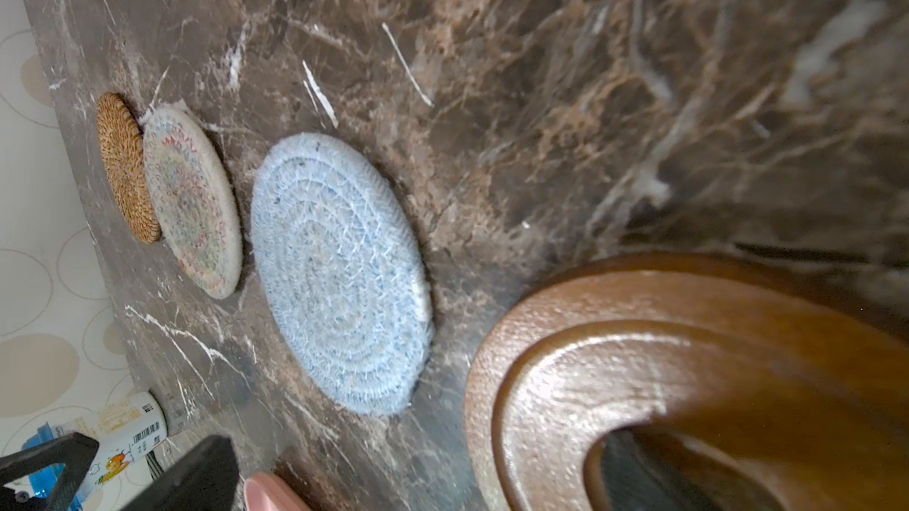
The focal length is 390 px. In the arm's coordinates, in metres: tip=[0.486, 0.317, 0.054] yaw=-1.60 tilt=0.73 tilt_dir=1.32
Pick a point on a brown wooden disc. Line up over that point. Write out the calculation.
Brown wooden disc: pixel (121, 137)
Spot straight below the gripper: (473, 397)
Offset right in the picture ≈ -0.301 m
Offset up in the picture ≈ 0.049 m
Picture right, in the arm's axes = (cos(yaw), sin(yaw)) = (cos(-1.60), sin(-1.60)) = (-0.029, -1.000)
Picture up, in the arm's axes = (-sin(yaw), cos(yaw)) = (1.000, -0.029)
Move = offset right × picture right + offset up × picture up = -0.301 × (-0.029, -1.000) + 0.049 × (1.000, -0.029) = (0.058, 0.300) m
Goal = tip + move = (0.486, 0.317) + (0.058, 0.300) = (0.544, 0.617) m
Length of the move = √(0.058² + 0.300²) = 0.306 m
Lined up to begin with (within 0.02 m)? 0.306 ≥ 0.02, so no
